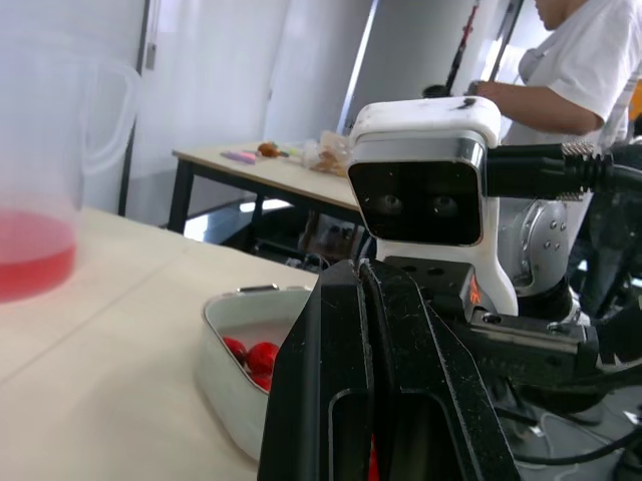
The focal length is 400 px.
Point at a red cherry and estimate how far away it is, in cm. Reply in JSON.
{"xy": [262, 356], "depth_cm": 33.3}
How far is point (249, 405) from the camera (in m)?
0.284
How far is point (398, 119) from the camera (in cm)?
11.9
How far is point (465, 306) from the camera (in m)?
0.127
